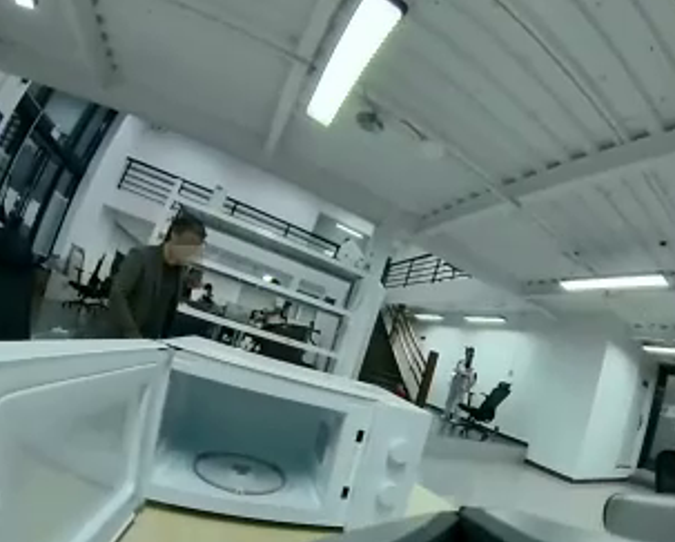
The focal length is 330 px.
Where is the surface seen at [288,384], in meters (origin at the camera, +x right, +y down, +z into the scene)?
(-0.081, 0.172, 0.520)

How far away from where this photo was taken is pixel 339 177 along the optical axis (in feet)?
12.903

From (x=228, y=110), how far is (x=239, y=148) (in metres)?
0.407

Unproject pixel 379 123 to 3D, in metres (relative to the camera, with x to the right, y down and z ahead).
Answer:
(0.240, -0.990, 2.264)

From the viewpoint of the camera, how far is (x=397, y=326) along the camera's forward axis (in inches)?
222.27

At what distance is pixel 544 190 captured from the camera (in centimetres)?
234.1

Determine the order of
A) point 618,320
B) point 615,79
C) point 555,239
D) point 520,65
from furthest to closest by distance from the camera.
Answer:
point 618,320 > point 555,239 > point 520,65 > point 615,79

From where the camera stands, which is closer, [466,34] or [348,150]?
[466,34]

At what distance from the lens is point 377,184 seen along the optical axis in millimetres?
3804

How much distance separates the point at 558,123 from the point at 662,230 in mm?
1529

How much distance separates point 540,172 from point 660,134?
40.20 inches

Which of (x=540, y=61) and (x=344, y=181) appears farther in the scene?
(x=344, y=181)

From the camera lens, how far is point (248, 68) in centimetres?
273.5

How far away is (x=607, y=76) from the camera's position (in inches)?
56.29

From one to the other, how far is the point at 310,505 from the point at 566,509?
3683 mm

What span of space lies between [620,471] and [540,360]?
2.435 meters

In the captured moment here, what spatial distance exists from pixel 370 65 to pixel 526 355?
4.664m

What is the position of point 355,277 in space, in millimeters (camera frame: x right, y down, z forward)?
(181, 67, 3624)

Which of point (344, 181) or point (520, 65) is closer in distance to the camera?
point (520, 65)

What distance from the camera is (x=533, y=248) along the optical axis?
3.608 m

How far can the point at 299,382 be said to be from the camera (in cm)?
52.3

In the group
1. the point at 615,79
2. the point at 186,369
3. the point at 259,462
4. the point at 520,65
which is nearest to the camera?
the point at 186,369

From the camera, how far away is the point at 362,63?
5.922ft
